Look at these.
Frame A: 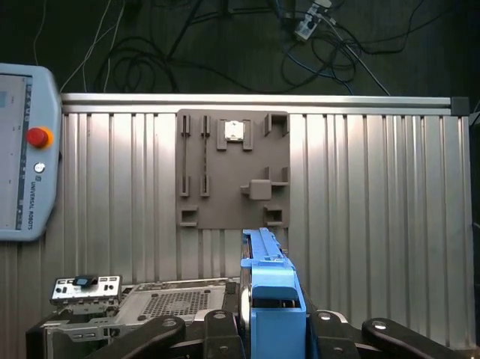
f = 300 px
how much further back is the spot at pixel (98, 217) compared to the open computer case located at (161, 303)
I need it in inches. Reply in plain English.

The spot at pixel (98, 217) is farther by 3.9 inches.

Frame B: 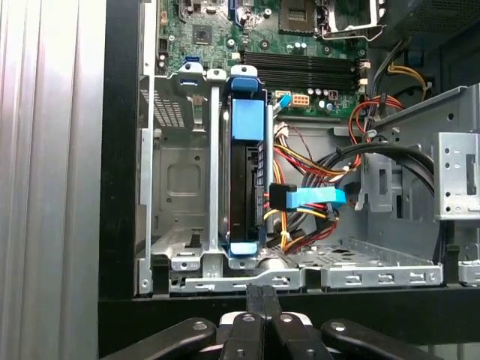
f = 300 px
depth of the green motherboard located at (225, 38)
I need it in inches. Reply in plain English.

Close to 13.2 inches.

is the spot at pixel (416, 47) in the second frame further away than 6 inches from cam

Yes.

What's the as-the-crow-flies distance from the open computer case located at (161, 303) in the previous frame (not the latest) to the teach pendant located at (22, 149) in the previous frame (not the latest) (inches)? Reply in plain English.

Approximately 13.6 inches.

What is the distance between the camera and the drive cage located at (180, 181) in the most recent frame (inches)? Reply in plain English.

About 13.2 inches from the camera.

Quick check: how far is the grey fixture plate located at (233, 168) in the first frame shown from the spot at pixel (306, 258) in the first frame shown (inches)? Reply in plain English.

~8.6 inches

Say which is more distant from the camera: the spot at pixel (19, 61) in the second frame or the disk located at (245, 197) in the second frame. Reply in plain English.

The spot at pixel (19, 61) in the second frame is further.

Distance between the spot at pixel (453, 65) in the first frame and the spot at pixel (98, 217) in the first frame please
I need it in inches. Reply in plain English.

approx 68.8 inches

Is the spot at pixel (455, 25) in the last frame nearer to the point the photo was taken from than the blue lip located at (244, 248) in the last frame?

No.

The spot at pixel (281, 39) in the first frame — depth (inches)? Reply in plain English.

Estimated at 55.4 inches.

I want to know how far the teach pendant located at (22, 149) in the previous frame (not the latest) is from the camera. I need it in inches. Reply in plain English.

Maybe 19.3 inches.

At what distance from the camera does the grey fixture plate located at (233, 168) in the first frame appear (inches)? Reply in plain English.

I'd estimate 21.3 inches.

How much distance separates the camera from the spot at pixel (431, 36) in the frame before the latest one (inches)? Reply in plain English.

Approximately 57.4 inches.

